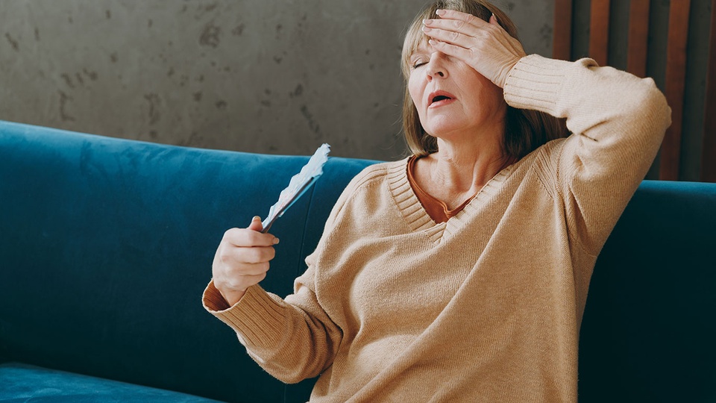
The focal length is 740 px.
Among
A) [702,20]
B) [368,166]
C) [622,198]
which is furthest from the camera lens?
[702,20]

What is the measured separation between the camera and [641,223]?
4.72 ft

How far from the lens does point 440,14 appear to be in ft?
4.44

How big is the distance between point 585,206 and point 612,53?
1.12 meters

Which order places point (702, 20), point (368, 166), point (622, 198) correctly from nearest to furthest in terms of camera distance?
point (622, 198) < point (368, 166) < point (702, 20)

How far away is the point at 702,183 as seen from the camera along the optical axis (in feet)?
4.89

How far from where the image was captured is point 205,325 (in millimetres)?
1753

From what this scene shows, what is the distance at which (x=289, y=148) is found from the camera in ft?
8.19

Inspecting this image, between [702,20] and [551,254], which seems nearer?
[551,254]

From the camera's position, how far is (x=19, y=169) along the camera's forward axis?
196 cm

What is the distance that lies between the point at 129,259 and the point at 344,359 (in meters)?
0.70

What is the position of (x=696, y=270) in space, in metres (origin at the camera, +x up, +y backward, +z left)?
(-0.13, -1.40, -0.64)

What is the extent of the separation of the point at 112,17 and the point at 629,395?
2027mm

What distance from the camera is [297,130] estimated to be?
2475 millimetres

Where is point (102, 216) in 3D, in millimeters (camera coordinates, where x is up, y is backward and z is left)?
(-37, -1884, 648)

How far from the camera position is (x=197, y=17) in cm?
247

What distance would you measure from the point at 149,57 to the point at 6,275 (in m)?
0.94

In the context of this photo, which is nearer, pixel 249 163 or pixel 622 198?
pixel 622 198

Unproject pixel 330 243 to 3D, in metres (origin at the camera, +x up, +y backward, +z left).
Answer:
(-0.08, -1.44, 0.05)

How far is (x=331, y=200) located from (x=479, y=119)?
47cm

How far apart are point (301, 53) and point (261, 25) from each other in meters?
0.16

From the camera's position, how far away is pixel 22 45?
2.64m

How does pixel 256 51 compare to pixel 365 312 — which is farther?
pixel 256 51
